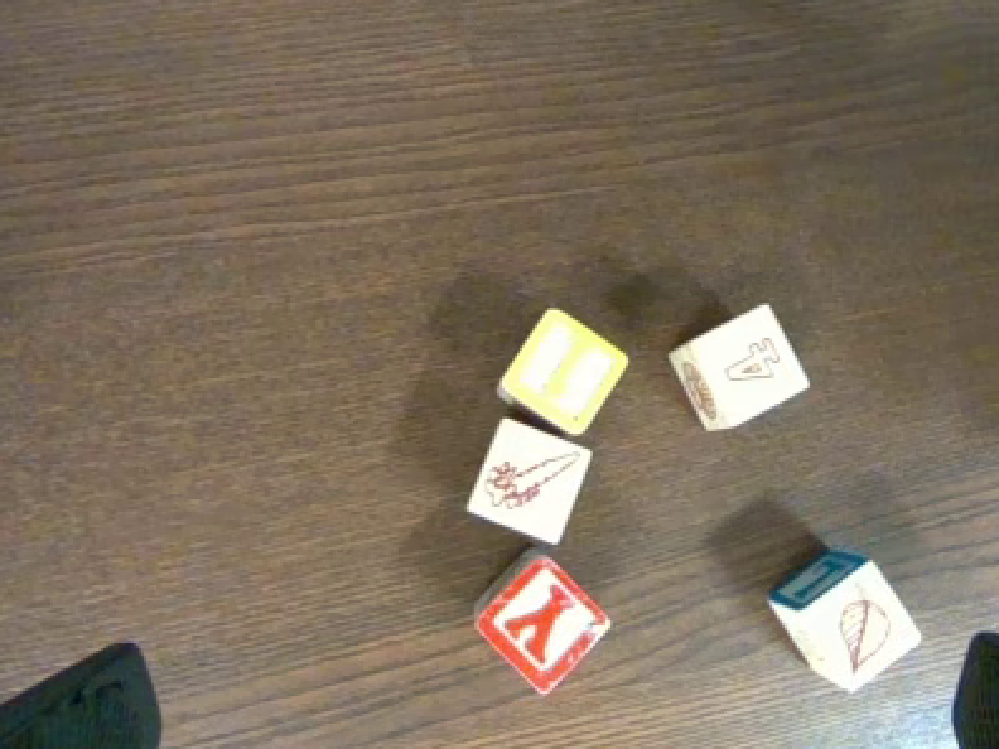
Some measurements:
Along the gripper's pointing direction, how far is the fingertip plane from the yellow-faced cube? 15.9 centimeters
